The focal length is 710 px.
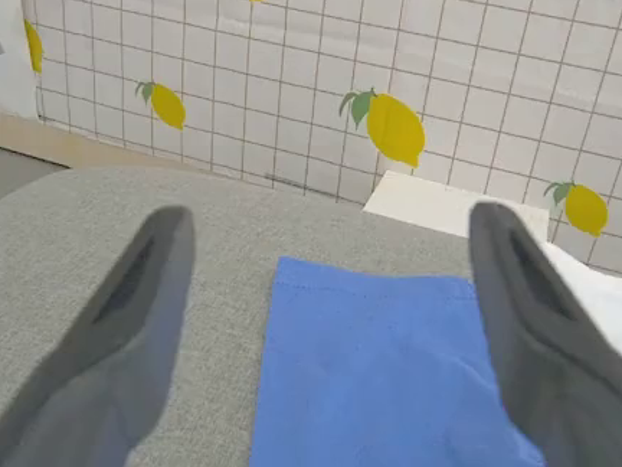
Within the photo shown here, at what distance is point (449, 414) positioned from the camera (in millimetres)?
288

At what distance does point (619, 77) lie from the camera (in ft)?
2.656

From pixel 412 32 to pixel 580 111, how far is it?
0.223 m

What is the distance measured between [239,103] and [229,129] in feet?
0.147

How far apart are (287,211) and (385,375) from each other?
0.158m

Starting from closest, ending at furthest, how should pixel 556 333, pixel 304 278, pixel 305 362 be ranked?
pixel 556 333
pixel 305 362
pixel 304 278

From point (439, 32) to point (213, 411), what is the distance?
0.680 metres

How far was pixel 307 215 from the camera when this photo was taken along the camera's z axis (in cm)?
43.6

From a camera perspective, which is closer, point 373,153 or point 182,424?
point 182,424

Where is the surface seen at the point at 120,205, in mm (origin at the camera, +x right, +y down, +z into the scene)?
(-118, -18, 434)

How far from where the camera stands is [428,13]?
845 millimetres

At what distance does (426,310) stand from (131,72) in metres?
0.802

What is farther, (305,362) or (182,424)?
(305,362)

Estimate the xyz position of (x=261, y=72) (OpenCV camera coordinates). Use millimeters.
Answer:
(-70, -222, 959)

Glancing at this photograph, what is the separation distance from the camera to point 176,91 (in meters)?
1.018

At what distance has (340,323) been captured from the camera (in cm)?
33.4

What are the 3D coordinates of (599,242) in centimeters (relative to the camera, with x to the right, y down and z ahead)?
(36.7, 1.0, 91.6)

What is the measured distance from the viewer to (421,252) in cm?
40.8

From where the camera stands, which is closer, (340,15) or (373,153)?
(340,15)

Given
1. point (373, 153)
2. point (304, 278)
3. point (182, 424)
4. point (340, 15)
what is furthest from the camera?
point (373, 153)

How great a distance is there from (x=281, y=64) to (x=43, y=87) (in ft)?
1.349

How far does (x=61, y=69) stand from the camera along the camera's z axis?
3.503 feet

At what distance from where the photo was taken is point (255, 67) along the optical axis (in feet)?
3.140
